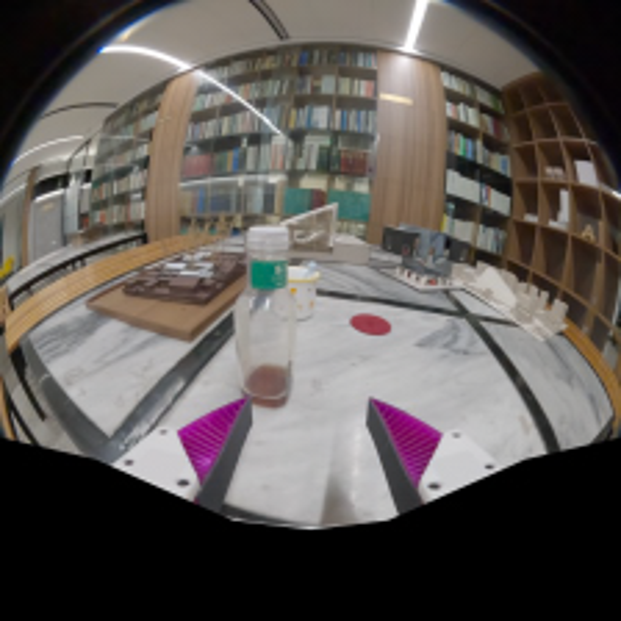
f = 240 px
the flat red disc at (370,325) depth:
51 cm.
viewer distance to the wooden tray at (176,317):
43 cm.
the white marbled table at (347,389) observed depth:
32 cm.
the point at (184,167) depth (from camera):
229 cm.
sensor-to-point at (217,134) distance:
208 cm.
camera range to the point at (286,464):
21 cm.
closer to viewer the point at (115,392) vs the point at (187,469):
The point at (187,469).
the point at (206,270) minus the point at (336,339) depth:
17 cm.
